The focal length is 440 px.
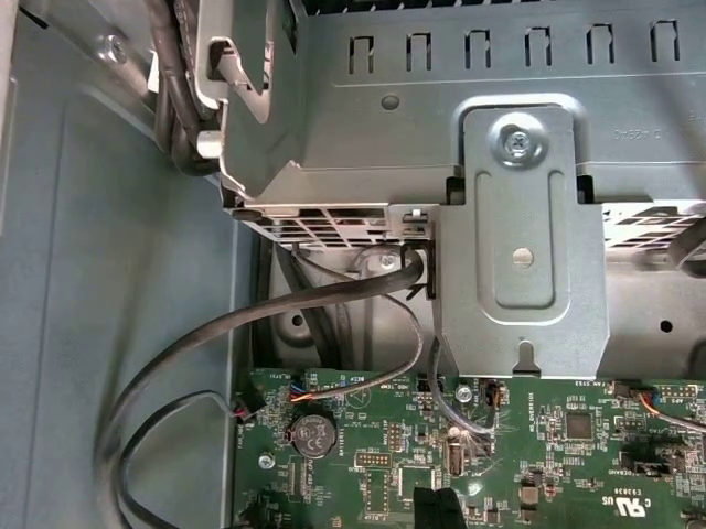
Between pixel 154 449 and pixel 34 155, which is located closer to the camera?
pixel 34 155

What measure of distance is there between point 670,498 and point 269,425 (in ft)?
0.630

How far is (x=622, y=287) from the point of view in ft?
0.735

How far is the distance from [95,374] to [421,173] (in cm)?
11.6

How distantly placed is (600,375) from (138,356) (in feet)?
0.691

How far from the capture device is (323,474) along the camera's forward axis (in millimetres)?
208

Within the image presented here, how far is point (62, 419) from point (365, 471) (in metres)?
0.136

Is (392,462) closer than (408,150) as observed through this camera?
No

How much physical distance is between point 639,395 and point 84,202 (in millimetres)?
240

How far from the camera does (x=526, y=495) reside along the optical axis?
205mm

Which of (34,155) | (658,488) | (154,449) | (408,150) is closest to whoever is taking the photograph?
(34,155)

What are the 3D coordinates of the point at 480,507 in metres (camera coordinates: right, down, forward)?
(0.060, 0.112, 0.205)

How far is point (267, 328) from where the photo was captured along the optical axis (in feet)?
0.742

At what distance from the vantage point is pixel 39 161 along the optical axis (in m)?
0.108

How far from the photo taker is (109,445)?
136 millimetres

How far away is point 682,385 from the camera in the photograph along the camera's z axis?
8.12 inches

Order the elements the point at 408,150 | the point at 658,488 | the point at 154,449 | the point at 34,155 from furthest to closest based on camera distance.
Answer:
the point at 658,488 → the point at 154,449 → the point at 408,150 → the point at 34,155

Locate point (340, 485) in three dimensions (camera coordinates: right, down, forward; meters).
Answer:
(-0.006, 0.102, 0.208)

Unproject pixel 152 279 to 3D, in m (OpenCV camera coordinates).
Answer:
(-0.074, 0.003, 0.160)

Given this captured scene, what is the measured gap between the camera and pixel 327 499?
0.207 metres

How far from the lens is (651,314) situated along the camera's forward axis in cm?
22.1

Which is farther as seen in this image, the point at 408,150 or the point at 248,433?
the point at 248,433
